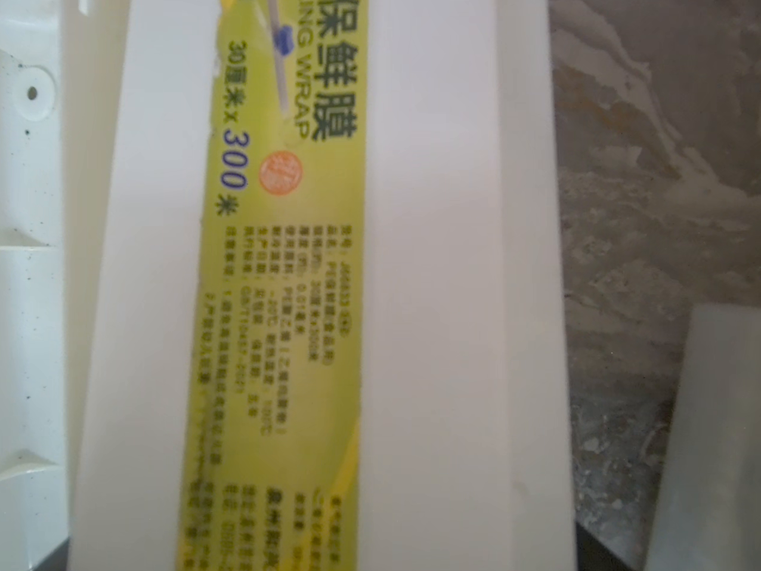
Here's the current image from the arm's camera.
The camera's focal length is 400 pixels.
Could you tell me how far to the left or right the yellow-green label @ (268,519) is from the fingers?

1.1 cm to the left

